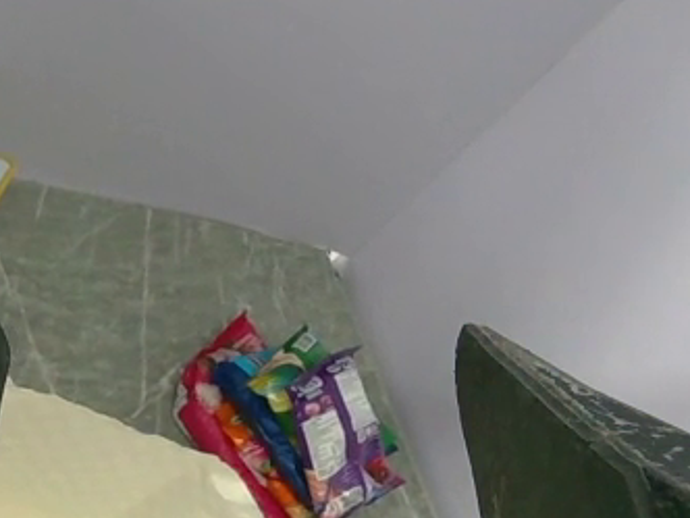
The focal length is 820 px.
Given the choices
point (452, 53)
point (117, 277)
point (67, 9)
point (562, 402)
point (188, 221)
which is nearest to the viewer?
point (562, 402)

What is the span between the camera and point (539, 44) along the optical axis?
1066 mm

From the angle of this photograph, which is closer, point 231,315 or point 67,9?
point 67,9

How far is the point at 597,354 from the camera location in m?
0.998

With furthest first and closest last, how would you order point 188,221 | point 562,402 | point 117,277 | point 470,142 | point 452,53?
1. point 470,142
2. point 188,221
3. point 452,53
4. point 117,277
5. point 562,402

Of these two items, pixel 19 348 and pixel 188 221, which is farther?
pixel 188 221

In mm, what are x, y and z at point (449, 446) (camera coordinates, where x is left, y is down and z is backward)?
(-141, 254, -1131)

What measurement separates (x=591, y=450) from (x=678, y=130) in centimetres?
95.4

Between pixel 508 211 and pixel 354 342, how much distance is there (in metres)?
0.286

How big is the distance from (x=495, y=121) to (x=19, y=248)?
0.664 metres

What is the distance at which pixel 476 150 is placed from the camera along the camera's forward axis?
46.38 inches

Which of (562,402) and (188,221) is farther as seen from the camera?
(188,221)

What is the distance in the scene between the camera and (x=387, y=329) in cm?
124.7

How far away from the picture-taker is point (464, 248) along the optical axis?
116.7 cm

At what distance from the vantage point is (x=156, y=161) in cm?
101.4

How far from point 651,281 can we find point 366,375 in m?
0.403

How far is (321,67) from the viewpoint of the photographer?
98.1 cm

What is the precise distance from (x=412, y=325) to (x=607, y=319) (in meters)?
0.304

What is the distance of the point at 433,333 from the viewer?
118.2cm

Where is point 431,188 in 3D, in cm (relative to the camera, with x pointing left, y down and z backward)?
(-12.6, -10.6, -122.8)

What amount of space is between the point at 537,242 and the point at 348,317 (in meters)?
0.301

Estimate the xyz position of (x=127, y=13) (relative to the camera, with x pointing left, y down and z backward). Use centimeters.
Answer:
(22.6, -25.6, -82.3)

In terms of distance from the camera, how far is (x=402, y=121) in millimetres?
1108
